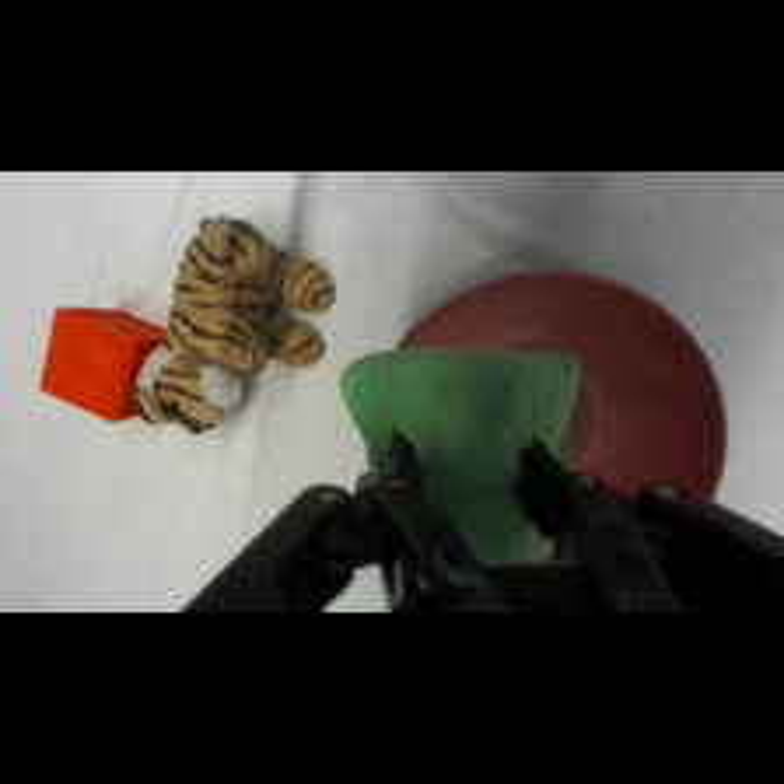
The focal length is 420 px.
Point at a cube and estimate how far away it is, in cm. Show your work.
Location: (96, 358)
Endpoints: (50, 339), (134, 374)
Span in pixels = sqrt((134 - 50)^2 + (374 - 339)^2) = 91 px
Physical span ≈ 5.8 cm
Depth = focal length * physical span / span in pixels = 420 * 5.8 / 91 = 26.8 cm
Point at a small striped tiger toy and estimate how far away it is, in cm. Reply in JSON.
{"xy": [225, 323], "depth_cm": 23.3}
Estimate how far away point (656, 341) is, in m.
0.22
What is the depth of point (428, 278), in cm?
27.2
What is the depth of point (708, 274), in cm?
24.8
